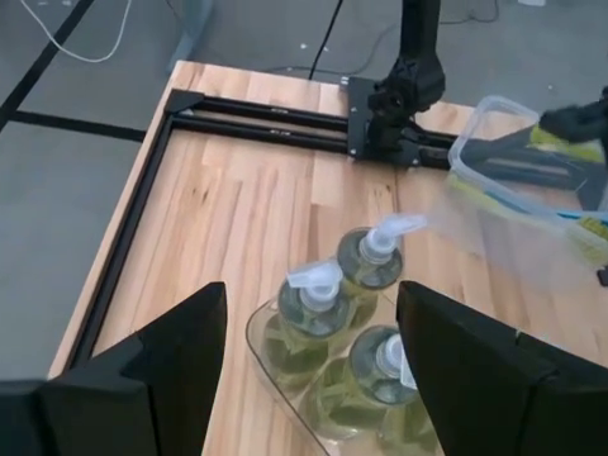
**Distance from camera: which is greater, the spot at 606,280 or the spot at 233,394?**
the spot at 606,280

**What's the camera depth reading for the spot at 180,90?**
28.4 in

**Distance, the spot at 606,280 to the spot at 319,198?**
17.9 in

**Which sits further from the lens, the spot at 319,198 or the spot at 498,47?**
the spot at 498,47

